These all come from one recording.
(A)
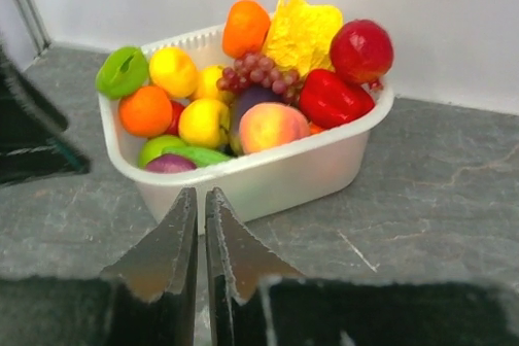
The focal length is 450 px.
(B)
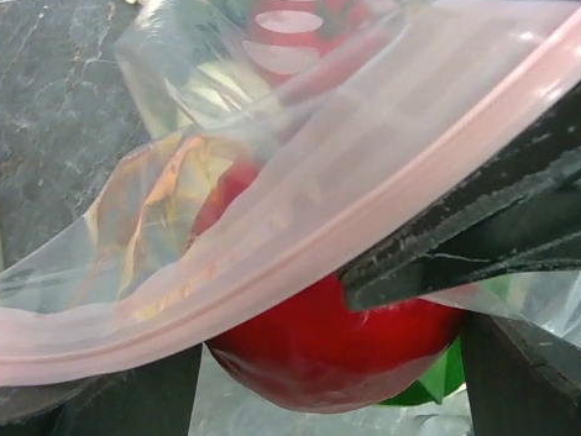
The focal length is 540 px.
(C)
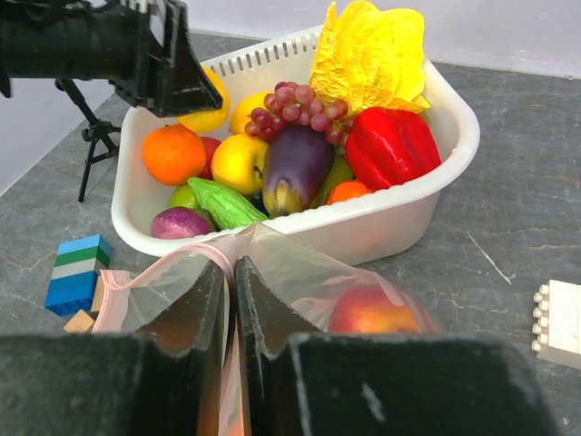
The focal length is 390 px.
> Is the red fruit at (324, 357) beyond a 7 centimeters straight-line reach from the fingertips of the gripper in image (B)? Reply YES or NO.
NO
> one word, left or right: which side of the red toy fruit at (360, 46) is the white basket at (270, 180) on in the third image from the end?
left
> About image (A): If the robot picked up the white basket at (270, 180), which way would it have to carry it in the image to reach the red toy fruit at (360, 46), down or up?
up
